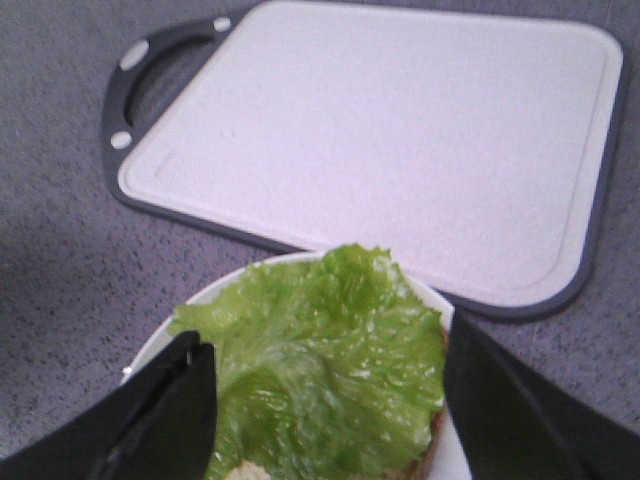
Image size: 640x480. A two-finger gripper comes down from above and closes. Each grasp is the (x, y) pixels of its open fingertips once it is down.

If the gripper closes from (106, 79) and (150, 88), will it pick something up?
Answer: Yes

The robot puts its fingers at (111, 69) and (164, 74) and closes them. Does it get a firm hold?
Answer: Yes

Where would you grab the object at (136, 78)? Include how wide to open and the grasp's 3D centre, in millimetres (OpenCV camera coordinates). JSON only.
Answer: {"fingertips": [[112, 62], [171, 73]], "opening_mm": 65, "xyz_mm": [-151, -138, 426]}

